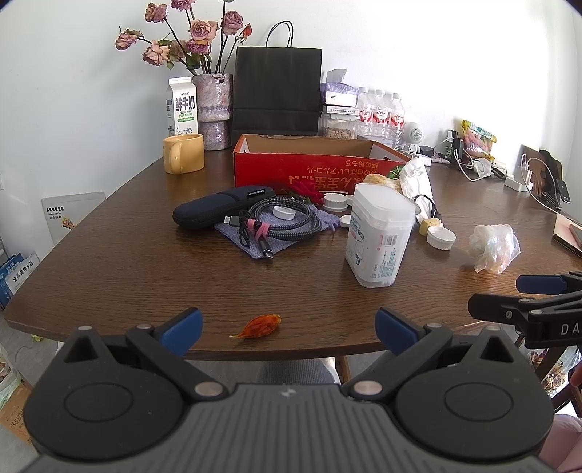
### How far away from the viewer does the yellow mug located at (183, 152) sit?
Along the camera's viewing axis, the yellow mug located at (183, 152) is 52.7 centimeters out.

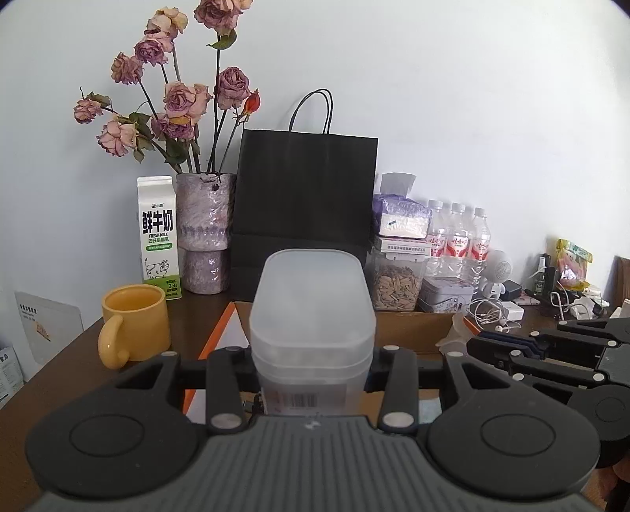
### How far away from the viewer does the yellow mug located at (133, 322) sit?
Along the camera's viewing axis, the yellow mug located at (133, 322) is 30.9 centimeters out.

